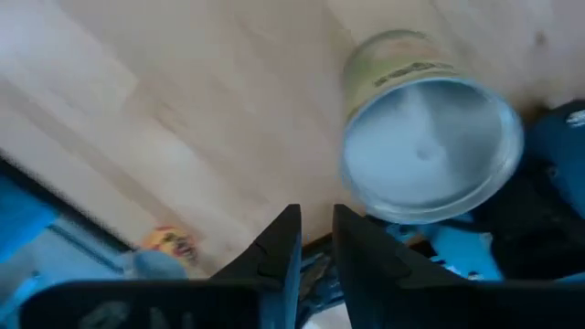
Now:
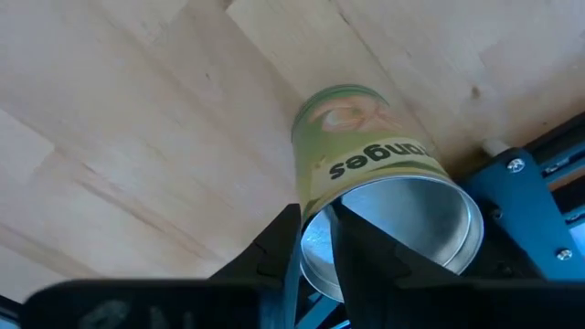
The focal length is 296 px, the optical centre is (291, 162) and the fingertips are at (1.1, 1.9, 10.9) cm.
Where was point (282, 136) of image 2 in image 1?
[333, 82]
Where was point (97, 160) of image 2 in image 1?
[171, 96]
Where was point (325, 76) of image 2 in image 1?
[382, 20]
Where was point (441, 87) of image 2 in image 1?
[502, 33]
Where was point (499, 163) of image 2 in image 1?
[556, 115]
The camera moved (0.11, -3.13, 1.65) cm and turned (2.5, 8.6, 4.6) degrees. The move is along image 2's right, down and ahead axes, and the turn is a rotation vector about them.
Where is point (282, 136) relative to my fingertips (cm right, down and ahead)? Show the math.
Same point in image 1: (333, 82)
Lens distortion: small
With the camera's turn undone = (333, 82) rotated by (-2.5, -8.6, -4.6) degrees = (282, 95)
Disparity in y = 95 - 136 = -41 px
Pixels from centre = 95 - 162 = -67 px
Depth = (focal length · move down - pixels from centre · move ahead) / disparity = (296 · (-3.13) - (-67) · 1.65) / (-41) = (-926.48 - (-110.55)) / (-41) = -815.93 / (-41) = 19.9 cm
Right of the camera = (x - centre x) · depth / focal length = (282 - 291) · 19.9 / 296 = -0.6 cm
Down from the camera = (y - centre y) · depth / focal length = (136 - 162) · 19.9 / 296 = -1.7 cm
Offset = (right, down, depth) - fingertips = (-0.6, -1.7, 19.9) - (1.1, 1.9, 10.9) = (-1.7, -3.6, 9.0) cm
Between the fingers? no
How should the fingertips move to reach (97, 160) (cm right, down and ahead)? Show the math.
Same point in image 1: (171, 96)
Lens distortion: small
With the camera's turn undone = (171, 96) rotated by (-2.5, -8.6, -4.6) degrees = (112, 117)
Disparity in y = 117 - 160 = -43 px
Pixels from centre = 117 - 162 = -45 px
Depth = (focal length · move down - pixels from centre · move ahead) / disparity = (296 · (-3.13) - (-45) · 1.65) / (-43) = (-926.48 - (-74.25)) / (-43) = -852.23 / (-43) = 19.8 cm
Right of the camera ≈ -13.2 cm
Down from the camera ≈ -0.1 cm
Offset = (right, down, depth) - fingertips = (-13.2, -0.1, 19.8) - (1.1, 1.9, 10.9) = (-14.3, -2.0, 8.9) cm
Between the fingers? no
